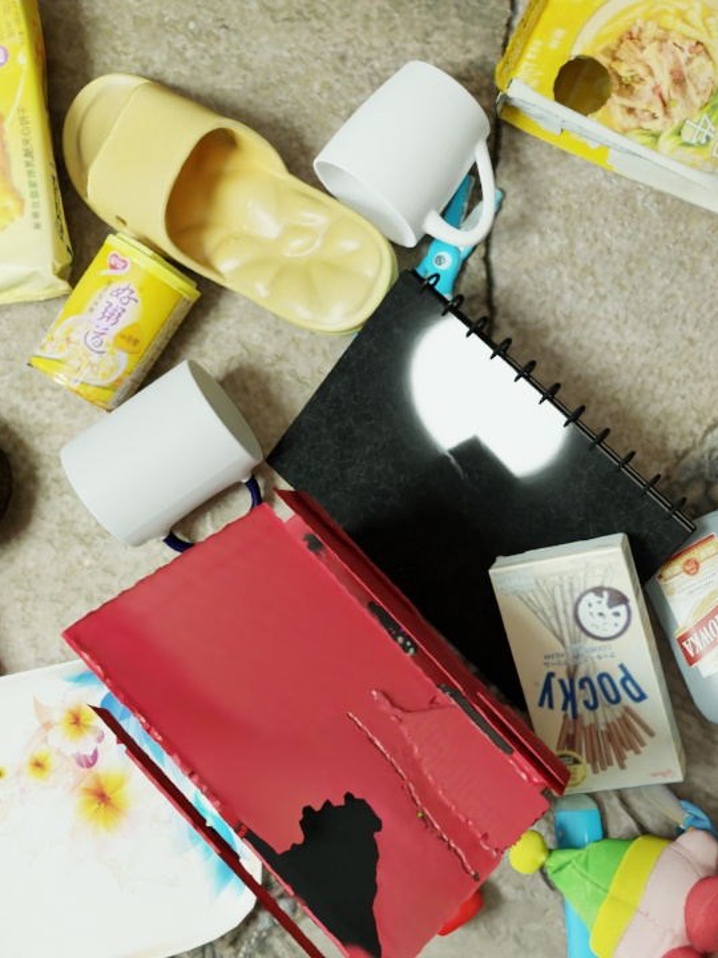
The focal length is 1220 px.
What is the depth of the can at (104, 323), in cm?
78.7
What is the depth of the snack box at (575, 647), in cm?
71.8
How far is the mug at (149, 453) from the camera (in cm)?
77.4
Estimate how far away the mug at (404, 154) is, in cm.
76.7
